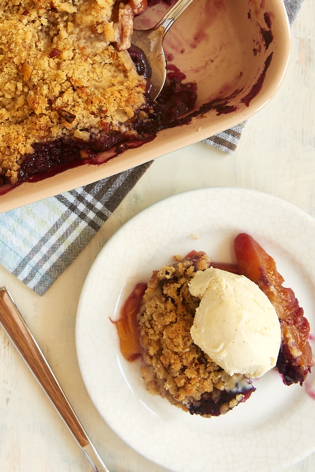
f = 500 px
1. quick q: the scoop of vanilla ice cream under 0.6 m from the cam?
Yes.
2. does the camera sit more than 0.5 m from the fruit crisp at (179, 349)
No.
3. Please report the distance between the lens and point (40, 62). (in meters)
0.244 m.
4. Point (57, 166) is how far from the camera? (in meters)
0.256 m.
